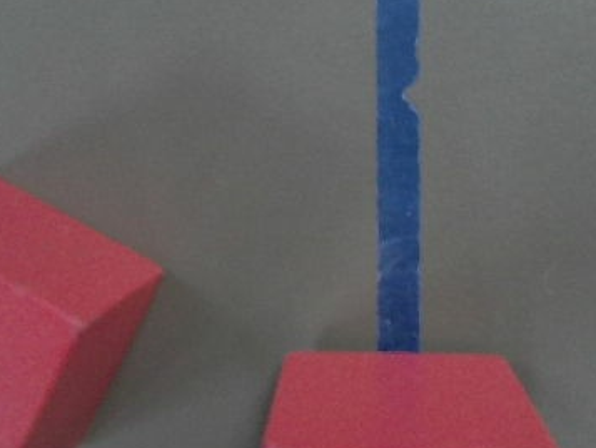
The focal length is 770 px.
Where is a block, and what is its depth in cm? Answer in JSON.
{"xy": [378, 437], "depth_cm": 12.7}
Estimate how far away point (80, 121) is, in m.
0.18
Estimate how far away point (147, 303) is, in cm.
17.9
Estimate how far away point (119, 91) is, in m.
0.18
